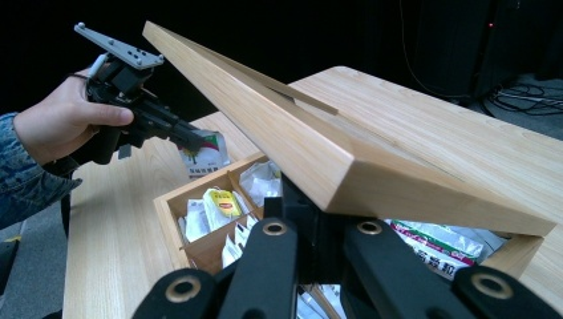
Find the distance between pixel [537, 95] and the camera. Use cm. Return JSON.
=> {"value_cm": 173.4}
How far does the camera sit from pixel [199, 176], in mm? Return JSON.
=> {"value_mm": 406}
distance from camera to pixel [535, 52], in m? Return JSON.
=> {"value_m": 1.846}
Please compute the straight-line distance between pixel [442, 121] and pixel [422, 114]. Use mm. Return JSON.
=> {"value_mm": 34}
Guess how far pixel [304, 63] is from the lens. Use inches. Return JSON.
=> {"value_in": 53.2}
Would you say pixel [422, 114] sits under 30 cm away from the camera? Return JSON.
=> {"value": false}
